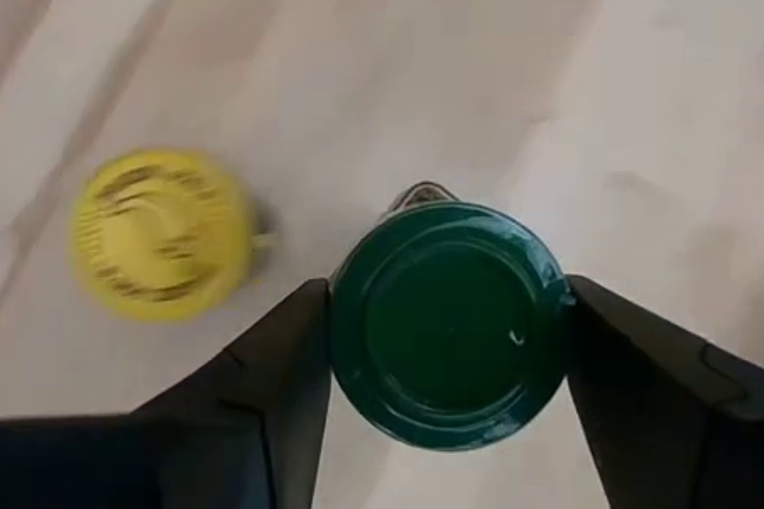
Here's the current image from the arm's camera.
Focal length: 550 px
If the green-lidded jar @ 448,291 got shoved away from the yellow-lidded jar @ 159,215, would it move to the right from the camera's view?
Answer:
yes
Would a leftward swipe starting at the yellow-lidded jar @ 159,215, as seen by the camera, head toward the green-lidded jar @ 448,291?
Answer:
no
